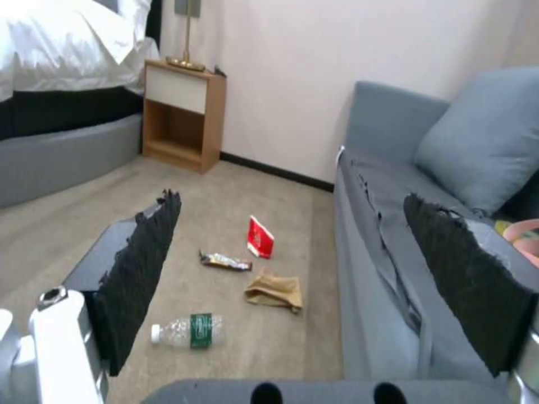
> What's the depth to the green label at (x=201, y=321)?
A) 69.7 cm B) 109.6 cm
A
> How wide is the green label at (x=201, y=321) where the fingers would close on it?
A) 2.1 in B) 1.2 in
A
